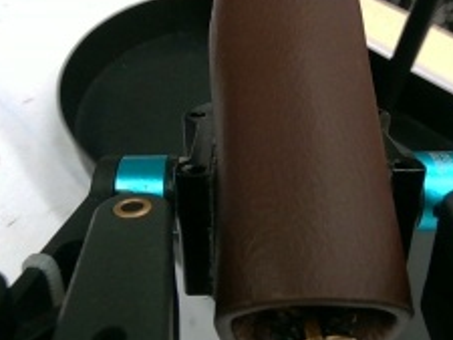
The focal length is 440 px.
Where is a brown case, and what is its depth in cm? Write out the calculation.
Pixel: (294, 121)
Opposite edges: (216, 164), (387, 161)
Apparent span = √((387 − 216)² + (164 − 161)²) = 171 px
Real span ≈ 3.3 cm
Depth = focal length × real span ÷ apparent span = 440 × 3.3 ÷ 171 = 8.5 cm
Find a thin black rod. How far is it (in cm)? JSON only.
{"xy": [421, 17], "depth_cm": 19.7}
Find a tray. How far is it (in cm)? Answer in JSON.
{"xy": [123, 83], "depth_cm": 26.3}
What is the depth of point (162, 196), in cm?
8.8
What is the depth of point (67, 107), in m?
0.231
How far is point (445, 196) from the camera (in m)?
0.079
